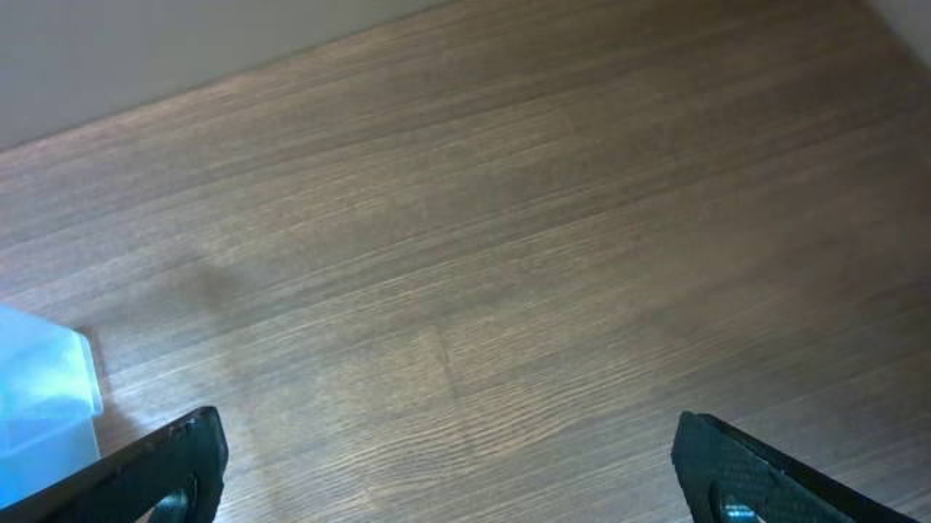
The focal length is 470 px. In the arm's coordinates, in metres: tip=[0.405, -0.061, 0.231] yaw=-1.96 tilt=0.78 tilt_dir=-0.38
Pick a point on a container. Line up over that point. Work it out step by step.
Container: pixel (50, 391)
Going straight down, the gripper lands at: (462, 432)
Offset right in the image ≈ -0.268 m
Offset up in the image ≈ 0.021 m
Image right, in the arm's axes = (cos(yaw), sin(yaw)) = (cos(-1.96), sin(-1.96)) = (-0.379, -0.925)
Image up, in the arm's axes = (-sin(yaw), cos(yaw)) = (0.925, -0.379)
Move = offset right · image right + offset up · image up = -0.268 · (-0.379, -0.925) + 0.021 · (0.925, -0.379) = (0.121, 0.240) m
Target = tip + move = (0.405, -0.061) + (0.121, 0.240) = (0.526, 0.179) m
Length of the move = √(0.121² + 0.240²) = 0.269 m
Lined up already (within 0.02 m)? 0.269 ≥ 0.02, so no
